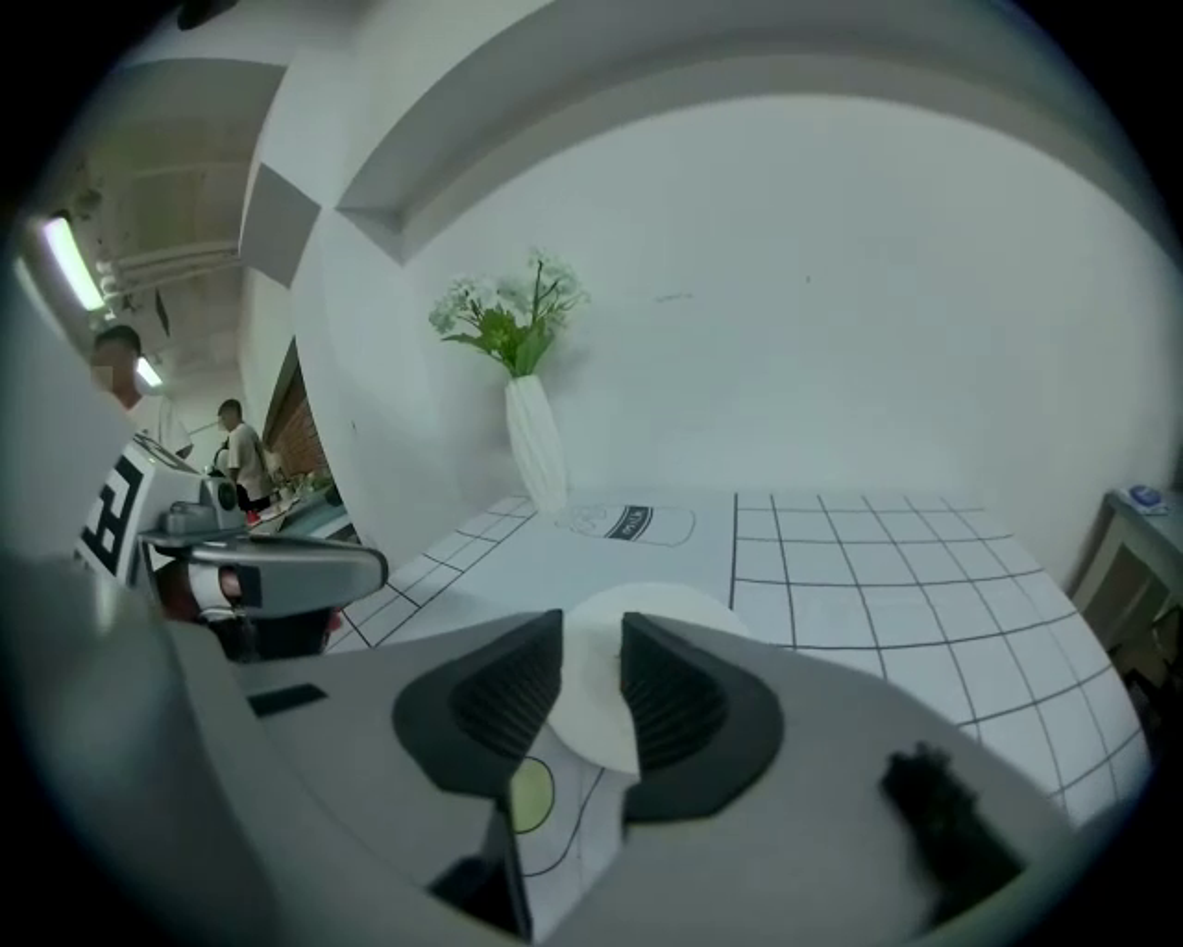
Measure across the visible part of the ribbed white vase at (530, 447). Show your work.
Actual span: about 7.4 cm
Edges: (512, 452), (561, 440)
Apparent span = sqrt((561 - 512)^2 + (452 - 440)^2) = 50 px
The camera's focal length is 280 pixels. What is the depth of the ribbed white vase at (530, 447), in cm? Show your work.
Depth = focal length * actual span / apparent span = 280 * 7.4 / 50 = 41.4 cm
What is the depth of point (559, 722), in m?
0.14
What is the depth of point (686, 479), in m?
0.43
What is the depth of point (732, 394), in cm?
35.0
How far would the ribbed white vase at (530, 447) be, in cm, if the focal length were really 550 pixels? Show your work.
Depth = focal length * actual span / apparent span = 550 * 7.4 / 50 = 81.4 cm
